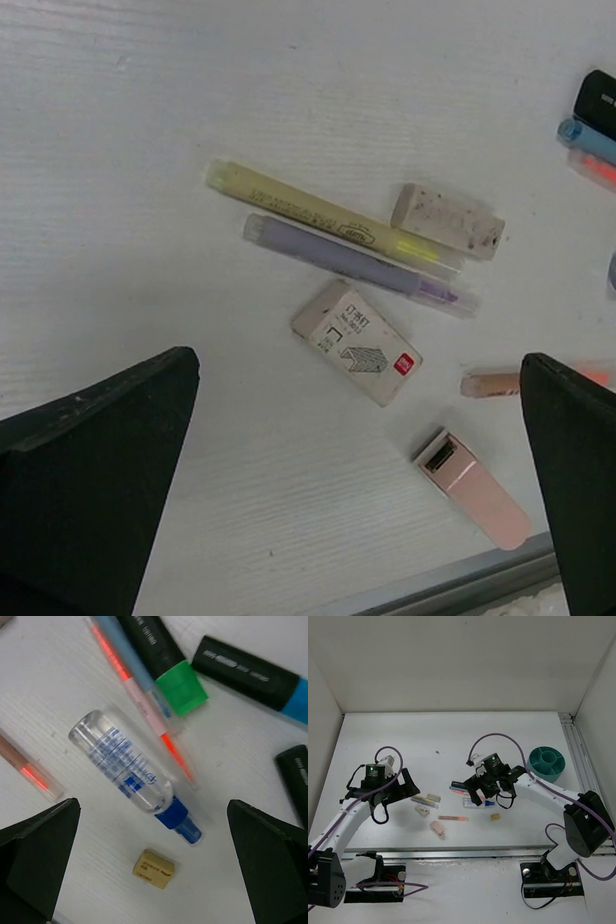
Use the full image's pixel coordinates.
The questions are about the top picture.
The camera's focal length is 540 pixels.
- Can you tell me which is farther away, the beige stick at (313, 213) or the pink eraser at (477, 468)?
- the pink eraser
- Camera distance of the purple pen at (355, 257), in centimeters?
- about 22.5 cm
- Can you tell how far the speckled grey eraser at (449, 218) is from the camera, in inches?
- about 9.4 in
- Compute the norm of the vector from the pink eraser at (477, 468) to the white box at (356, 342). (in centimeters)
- about 9.2 cm
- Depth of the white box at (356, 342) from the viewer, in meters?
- about 0.228 m
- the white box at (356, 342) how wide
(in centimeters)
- about 2.9 cm
